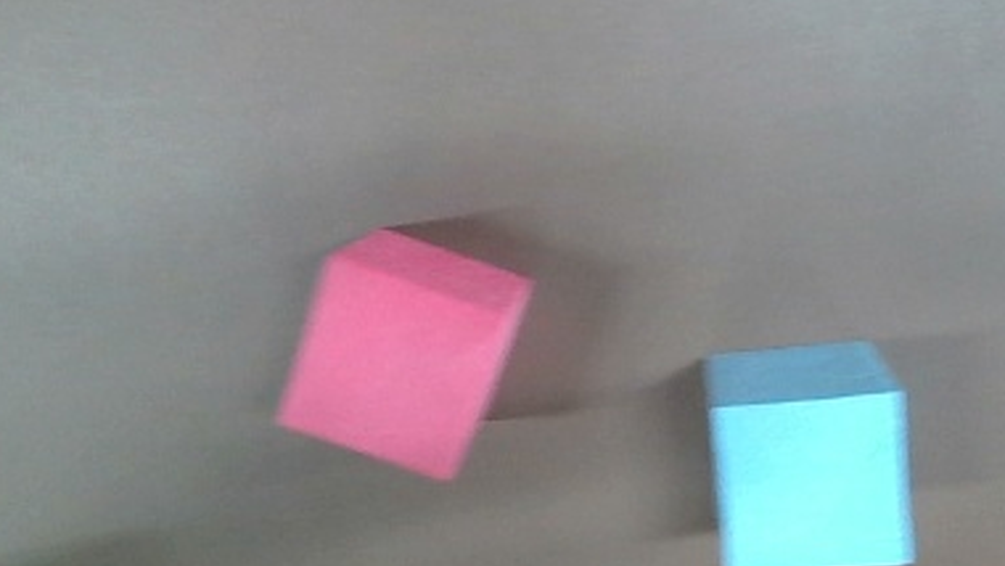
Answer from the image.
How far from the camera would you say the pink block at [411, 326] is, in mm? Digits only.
324
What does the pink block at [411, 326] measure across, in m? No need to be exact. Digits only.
0.06
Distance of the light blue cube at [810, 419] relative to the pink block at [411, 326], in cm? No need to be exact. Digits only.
13
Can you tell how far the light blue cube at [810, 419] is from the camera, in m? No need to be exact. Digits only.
0.33
